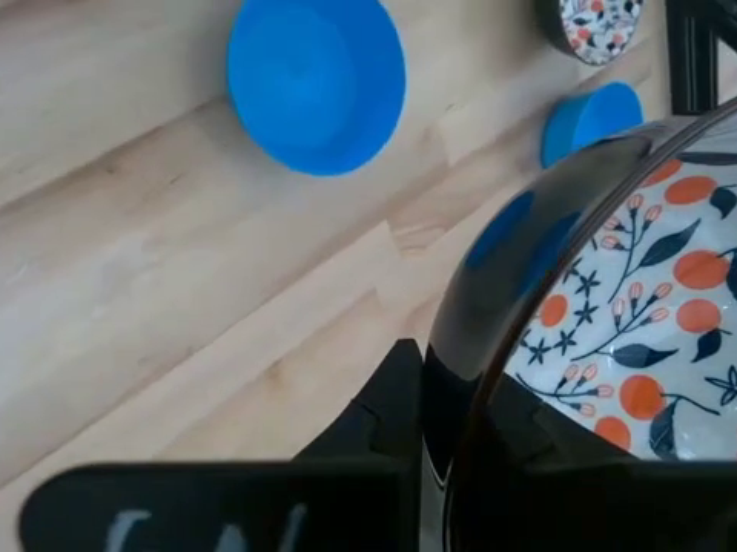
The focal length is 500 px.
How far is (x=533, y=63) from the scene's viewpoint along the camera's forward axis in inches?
18.12

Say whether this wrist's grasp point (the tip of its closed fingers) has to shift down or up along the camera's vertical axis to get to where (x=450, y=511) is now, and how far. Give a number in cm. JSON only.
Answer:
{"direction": "down", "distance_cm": 1.7}

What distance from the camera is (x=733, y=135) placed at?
9.4 cm

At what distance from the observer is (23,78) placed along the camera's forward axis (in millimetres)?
262

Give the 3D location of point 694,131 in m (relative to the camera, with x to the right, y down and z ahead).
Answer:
(0.050, -0.022, 0.074)

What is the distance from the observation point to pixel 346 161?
1.097 ft

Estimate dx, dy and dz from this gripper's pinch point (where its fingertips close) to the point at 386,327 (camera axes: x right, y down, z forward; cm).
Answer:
(0.1, 2.6, 33.3)

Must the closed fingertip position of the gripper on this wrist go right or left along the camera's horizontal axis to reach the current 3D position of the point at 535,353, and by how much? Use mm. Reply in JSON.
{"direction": "right", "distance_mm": 30}

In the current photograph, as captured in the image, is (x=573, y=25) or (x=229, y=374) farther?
(x=573, y=25)

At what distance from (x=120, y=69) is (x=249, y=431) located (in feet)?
0.871

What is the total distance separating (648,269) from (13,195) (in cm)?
30.4

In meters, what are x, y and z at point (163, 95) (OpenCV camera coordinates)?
(-0.121, -0.107, 0.299)

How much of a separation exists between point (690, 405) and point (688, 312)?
1.06 inches

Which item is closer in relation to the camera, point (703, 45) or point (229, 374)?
point (229, 374)

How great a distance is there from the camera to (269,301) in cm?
37.2

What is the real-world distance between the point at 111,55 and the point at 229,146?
8.0cm

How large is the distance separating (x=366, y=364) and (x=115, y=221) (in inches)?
9.10

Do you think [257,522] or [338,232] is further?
[338,232]

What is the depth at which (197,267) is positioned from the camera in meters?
0.337

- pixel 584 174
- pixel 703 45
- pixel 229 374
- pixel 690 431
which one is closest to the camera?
pixel 584 174

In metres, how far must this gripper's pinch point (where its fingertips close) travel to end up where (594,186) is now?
0.051

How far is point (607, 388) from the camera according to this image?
0.459 feet

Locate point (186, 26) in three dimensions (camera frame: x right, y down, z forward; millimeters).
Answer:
(-107, -147, 297)

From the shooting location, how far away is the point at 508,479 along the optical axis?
0.199 feet

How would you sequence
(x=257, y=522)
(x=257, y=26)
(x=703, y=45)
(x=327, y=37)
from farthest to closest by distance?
(x=703, y=45) > (x=327, y=37) > (x=257, y=26) > (x=257, y=522)

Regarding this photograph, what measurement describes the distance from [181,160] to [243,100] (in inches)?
2.13

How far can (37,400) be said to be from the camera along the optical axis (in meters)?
0.304
